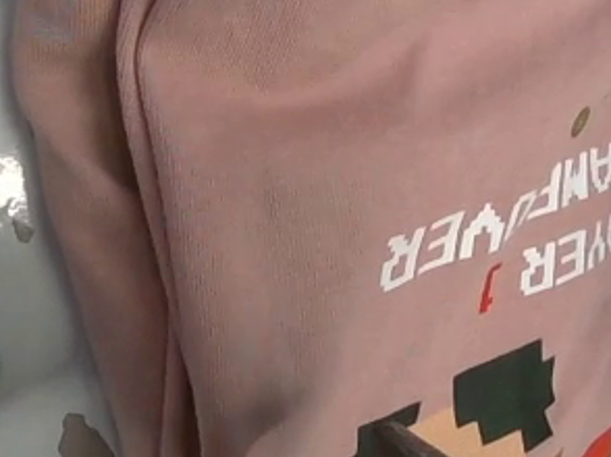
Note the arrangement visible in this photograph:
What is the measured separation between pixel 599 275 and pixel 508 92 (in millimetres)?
82

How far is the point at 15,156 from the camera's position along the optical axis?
138 mm

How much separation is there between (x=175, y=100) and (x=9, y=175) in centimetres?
3.4

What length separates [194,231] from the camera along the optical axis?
0.446ft

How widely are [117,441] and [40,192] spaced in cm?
6.1

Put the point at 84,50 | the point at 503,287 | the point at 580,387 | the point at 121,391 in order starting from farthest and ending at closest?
the point at 580,387 > the point at 503,287 > the point at 121,391 > the point at 84,50

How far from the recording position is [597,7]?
208mm

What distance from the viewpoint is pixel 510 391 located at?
0.22 meters

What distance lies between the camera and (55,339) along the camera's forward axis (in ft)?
0.50

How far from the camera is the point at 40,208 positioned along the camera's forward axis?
14.5 centimetres

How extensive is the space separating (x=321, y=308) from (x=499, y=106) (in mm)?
64

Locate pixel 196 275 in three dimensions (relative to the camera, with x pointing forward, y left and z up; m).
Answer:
(0.139, 0.019, -0.008)

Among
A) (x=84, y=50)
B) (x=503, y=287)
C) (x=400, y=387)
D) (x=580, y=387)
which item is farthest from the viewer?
(x=580, y=387)

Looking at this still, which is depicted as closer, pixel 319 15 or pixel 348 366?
pixel 319 15

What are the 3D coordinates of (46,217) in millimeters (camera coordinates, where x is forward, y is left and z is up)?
(146, 48, 2)

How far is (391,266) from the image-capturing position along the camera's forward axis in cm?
16.9

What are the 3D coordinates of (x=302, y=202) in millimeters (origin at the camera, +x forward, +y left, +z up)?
(150, 1, 4)

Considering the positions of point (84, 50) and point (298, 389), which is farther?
point (298, 389)

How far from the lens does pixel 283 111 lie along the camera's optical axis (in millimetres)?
146

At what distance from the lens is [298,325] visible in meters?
0.15

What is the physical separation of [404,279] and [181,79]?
0.224 ft

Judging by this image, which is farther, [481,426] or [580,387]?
[580,387]

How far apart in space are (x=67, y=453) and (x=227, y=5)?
0.10 m
